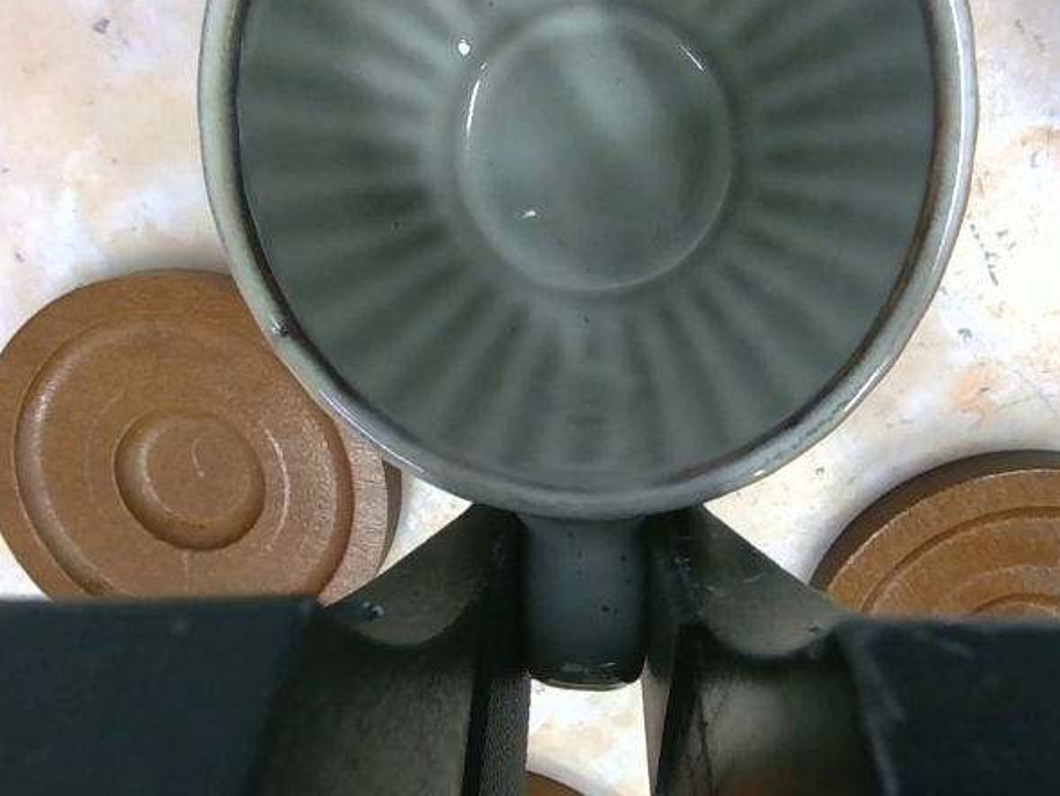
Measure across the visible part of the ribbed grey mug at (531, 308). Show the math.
Physical span: about 8.9 cm
Edge pixels: (252, 308), (924, 308)
Span in pixels = 924 - 252 = 672 px
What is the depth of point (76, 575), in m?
0.21
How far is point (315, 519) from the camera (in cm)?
20.2
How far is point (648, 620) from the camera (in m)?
0.11
